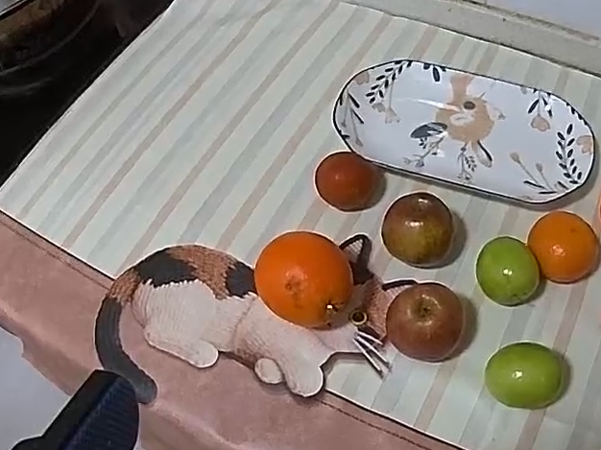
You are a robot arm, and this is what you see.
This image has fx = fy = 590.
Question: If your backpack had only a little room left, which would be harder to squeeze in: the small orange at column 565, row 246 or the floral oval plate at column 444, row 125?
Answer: the floral oval plate

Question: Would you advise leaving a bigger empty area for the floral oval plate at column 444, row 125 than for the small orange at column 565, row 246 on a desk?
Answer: yes

